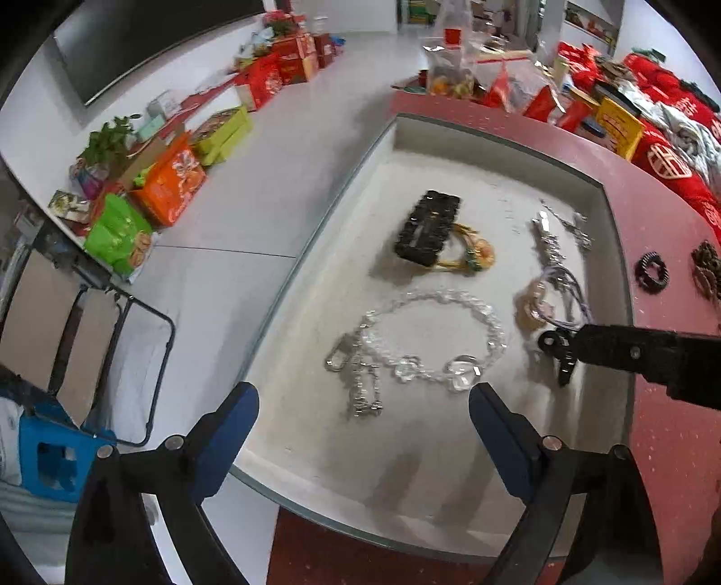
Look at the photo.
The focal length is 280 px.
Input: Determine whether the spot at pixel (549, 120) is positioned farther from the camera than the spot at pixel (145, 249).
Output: No.
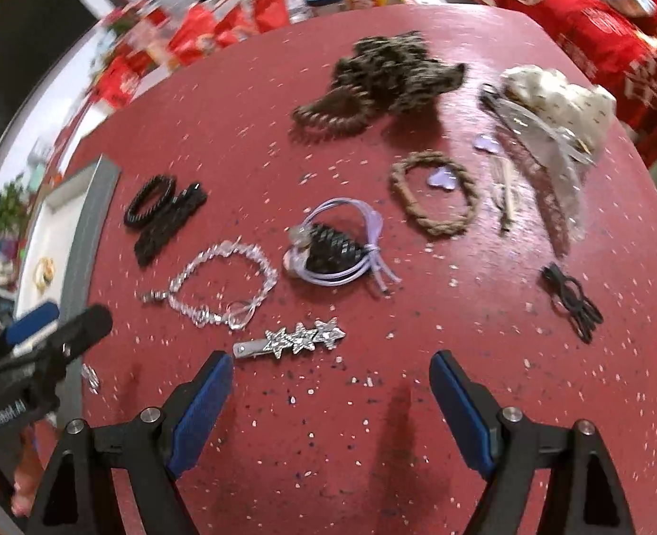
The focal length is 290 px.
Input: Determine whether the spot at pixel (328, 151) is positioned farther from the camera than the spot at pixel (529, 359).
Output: Yes.
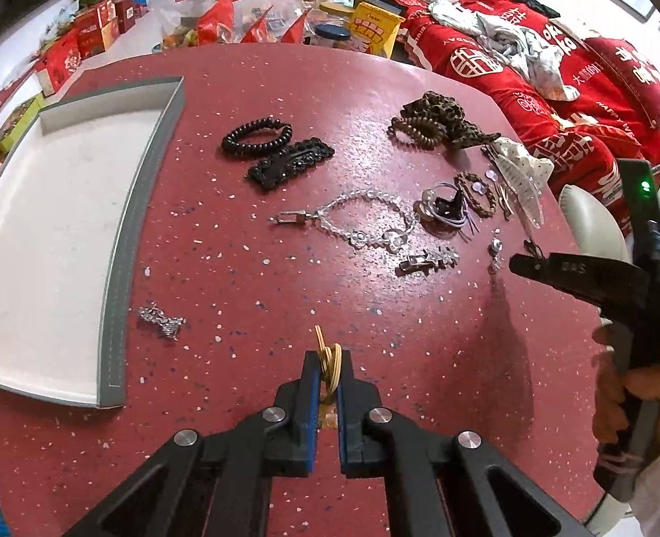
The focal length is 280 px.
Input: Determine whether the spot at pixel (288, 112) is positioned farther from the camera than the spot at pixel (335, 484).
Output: Yes.
